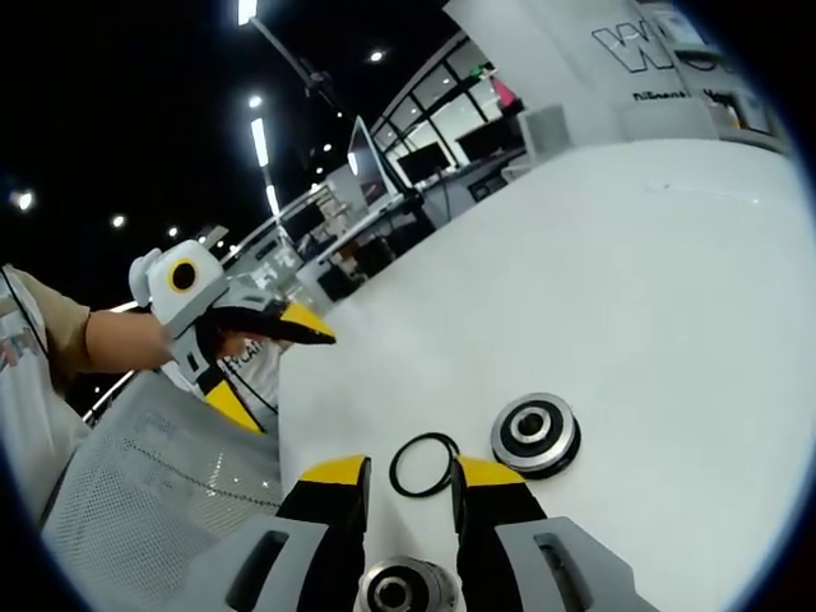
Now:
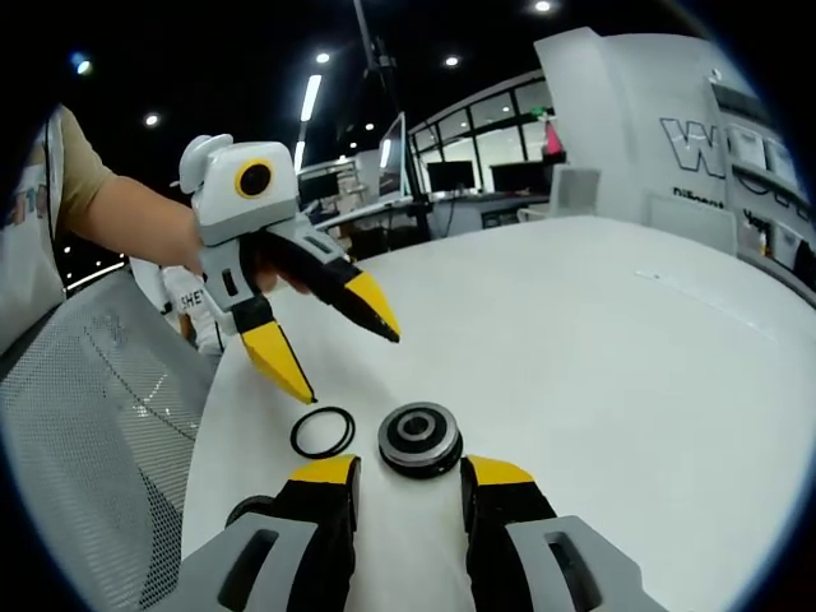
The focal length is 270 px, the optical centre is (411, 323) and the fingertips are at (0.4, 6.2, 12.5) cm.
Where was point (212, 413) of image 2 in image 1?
[286, 473]
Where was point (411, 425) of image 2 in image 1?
[524, 425]
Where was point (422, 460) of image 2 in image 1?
[546, 461]
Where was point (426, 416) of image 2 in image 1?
[538, 410]
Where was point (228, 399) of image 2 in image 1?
[296, 454]
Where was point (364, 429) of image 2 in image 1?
[467, 446]
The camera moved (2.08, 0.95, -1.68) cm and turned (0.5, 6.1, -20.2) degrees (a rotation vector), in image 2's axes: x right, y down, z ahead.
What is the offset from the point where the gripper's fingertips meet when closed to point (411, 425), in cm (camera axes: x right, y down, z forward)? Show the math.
In image 1: (524, 425)
Lens distortion: too large to triangulate
Estimated depth ≈ 13.4 cm
Right of the camera ≈ 0.0 cm
Down from the camera ≈ 5.3 cm
Offset = (right, down, depth) - fingertips = (0.0, 5.3, 13.4) - (0.4, 6.2, 12.5) = (-0.4, -0.9, 0.9) cm
If I closed now, would that point be between the fingertips? maybe
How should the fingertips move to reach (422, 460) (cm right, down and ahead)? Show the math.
In image 1: (546, 461)
Lens distortion: too large to triangulate
Estimated depth ≈ 11.6 cm
Right of the camera ≈ 0.5 cm
Down from the camera ≈ 6.5 cm
Offset = (right, down, depth) - fingertips = (0.5, 6.5, 11.6) - (0.4, 6.2, 12.5) = (0.1, 0.3, -0.9) cm
If I closed now, would that point be between the fingertips? yes
